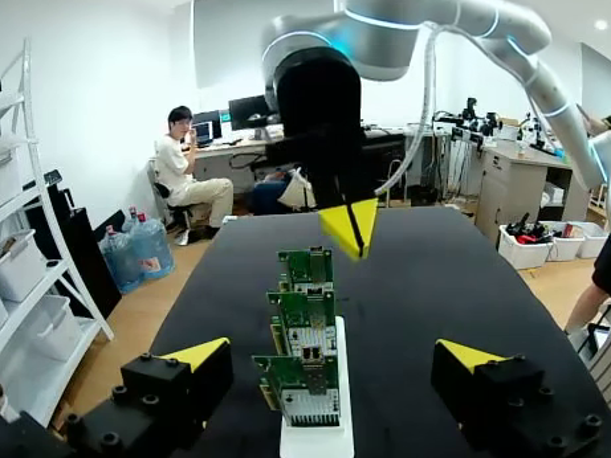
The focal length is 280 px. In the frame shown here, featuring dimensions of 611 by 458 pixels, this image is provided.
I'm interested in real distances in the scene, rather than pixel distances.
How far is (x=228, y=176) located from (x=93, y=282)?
1.975 m

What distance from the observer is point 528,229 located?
61.36 inches

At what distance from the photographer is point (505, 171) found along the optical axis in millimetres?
1547

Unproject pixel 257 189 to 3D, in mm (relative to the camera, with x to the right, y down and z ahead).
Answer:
(-337, -275, 1932)

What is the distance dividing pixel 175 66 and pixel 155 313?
2803 millimetres

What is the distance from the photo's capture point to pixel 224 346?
100 mm

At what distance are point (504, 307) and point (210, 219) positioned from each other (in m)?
2.400

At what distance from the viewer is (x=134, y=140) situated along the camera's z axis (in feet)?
7.482

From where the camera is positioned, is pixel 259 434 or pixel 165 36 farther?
pixel 165 36

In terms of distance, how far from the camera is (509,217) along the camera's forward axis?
165.2cm

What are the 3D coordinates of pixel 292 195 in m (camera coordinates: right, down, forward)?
(-0.090, -0.226, 1.856)

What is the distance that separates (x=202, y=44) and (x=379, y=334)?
3437mm

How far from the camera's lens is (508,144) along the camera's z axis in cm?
184.0

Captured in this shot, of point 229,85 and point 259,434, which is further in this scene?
point 229,85

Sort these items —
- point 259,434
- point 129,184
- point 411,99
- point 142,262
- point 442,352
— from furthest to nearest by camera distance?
1. point 411,99
2. point 129,184
3. point 142,262
4. point 259,434
5. point 442,352

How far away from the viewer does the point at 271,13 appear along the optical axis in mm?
2344

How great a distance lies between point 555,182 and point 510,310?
2.297 metres

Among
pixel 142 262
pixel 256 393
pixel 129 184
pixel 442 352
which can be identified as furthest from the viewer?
pixel 129 184

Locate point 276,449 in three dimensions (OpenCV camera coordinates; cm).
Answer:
(-3.9, 24.2, 23.6)

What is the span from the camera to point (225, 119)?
294.2cm

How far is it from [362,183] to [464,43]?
3304 mm

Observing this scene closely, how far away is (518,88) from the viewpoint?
2.230m

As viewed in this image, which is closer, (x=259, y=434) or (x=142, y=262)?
(x=259, y=434)
